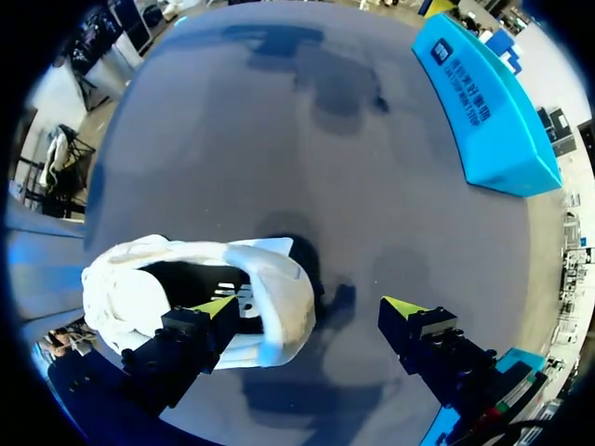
**I'd like the distance from the camera to pixel 148,234.**
approximately 177 millimetres

**Tell me the distance between the camera and pixel 209,202.**
approximately 190 millimetres

**How far away does pixel 376,184 sit from the point where this was shot?**
approximately 212 millimetres

**Give me the range from the camera to pixel 438,142.**
approximately 232 millimetres

